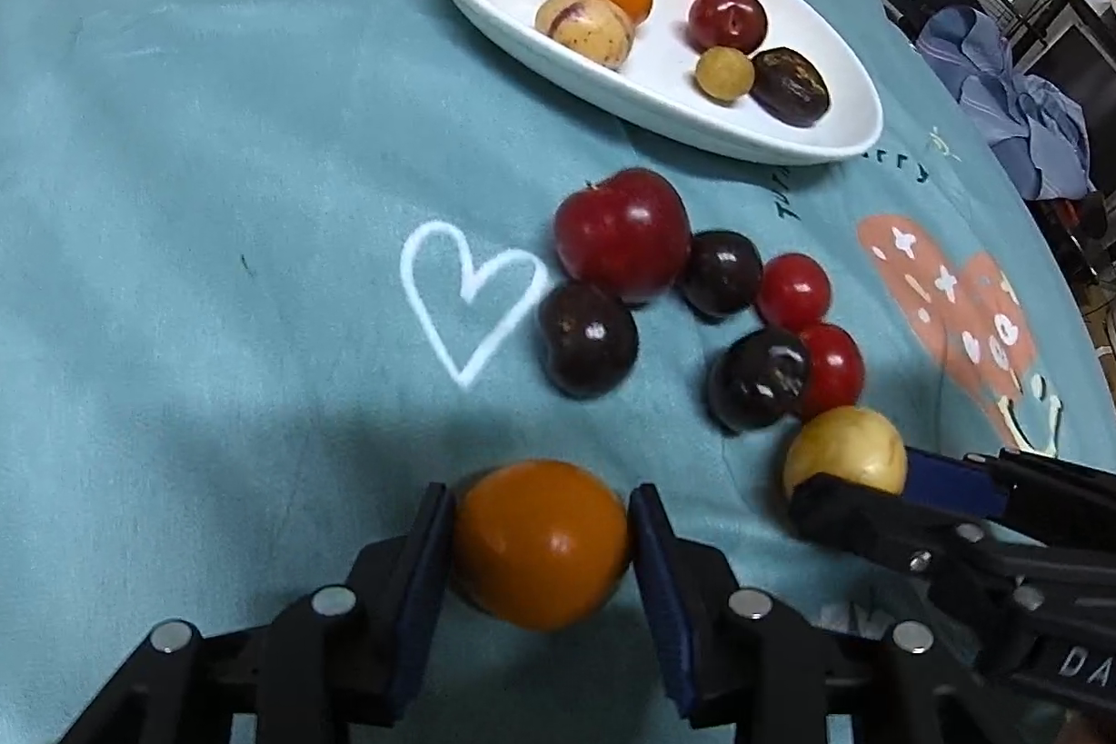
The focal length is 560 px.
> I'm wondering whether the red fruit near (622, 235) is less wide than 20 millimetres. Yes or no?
no
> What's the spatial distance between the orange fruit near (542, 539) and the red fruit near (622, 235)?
Straight line: 3.3 inches.
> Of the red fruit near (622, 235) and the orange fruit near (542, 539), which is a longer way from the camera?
The red fruit is the farther one.
